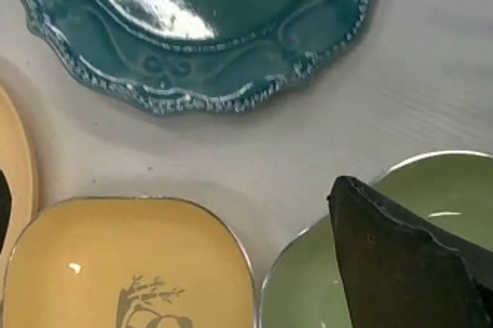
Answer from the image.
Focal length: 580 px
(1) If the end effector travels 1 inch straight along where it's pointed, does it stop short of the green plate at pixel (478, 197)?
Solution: Yes.
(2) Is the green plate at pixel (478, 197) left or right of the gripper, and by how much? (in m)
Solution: 0.133 meters right.
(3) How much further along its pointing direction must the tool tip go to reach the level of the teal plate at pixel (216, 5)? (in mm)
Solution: 177 millimeters.
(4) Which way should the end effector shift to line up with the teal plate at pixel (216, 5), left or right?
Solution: Right.
